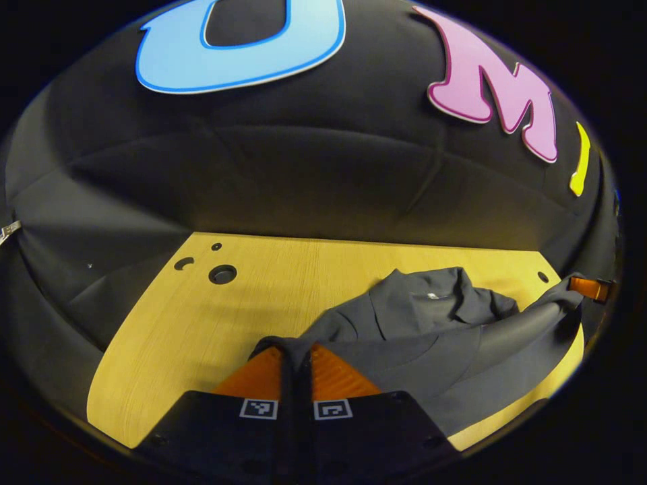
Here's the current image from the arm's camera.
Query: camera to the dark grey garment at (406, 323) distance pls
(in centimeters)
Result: 28
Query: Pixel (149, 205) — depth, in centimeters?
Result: 32
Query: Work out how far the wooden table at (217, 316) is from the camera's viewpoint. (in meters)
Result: 0.28
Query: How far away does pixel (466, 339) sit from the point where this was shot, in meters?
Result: 0.24
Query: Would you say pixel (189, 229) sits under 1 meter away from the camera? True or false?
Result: true
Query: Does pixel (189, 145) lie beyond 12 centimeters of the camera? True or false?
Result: true
